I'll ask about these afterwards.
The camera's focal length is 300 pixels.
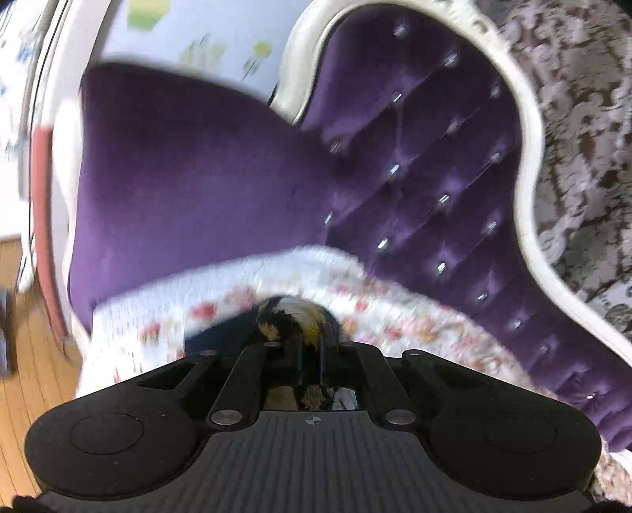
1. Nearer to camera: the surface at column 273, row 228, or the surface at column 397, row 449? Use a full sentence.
Between the surface at column 273, row 228 and the surface at column 397, row 449, the one closer to the camera is the surface at column 397, row 449.
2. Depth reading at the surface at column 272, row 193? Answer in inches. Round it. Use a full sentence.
The camera depth at the surface at column 272, row 193 is 13 in.
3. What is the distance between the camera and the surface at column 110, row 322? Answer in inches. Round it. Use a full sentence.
From the viewpoint of this photo, the surface at column 110, row 322 is 7 in away.
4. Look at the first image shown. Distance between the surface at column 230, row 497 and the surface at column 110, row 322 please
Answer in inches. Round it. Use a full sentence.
The vector from the surface at column 230, row 497 to the surface at column 110, row 322 has a length of 8 in.
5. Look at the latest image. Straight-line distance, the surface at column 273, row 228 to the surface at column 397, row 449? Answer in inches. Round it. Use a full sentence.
The segment joining the surface at column 273, row 228 and the surface at column 397, row 449 has a length of 12 in.
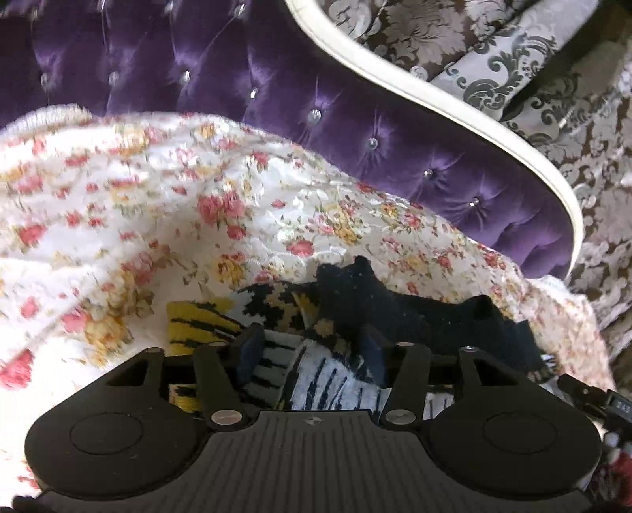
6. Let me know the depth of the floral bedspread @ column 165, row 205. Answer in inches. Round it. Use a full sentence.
The estimated depth of the floral bedspread @ column 165, row 205 from the camera is 8 in.
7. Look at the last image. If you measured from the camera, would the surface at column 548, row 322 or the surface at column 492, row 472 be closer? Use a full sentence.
Comparing the surface at column 548, row 322 with the surface at column 492, row 472, the nearer to the camera is the surface at column 492, row 472.
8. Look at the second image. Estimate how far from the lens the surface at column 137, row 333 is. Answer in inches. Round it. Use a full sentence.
The photo places the surface at column 137, row 333 at a depth of 5 in.
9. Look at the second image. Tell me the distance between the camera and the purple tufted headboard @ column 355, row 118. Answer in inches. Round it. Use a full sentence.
Looking through the camera, the purple tufted headboard @ column 355, row 118 is about 14 in away.
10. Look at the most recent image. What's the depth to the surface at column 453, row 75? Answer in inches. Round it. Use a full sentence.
Looking through the camera, the surface at column 453, row 75 is about 13 in away.
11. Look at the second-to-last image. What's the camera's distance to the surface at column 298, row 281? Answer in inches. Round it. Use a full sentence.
The surface at column 298, row 281 sits 13 in from the camera.
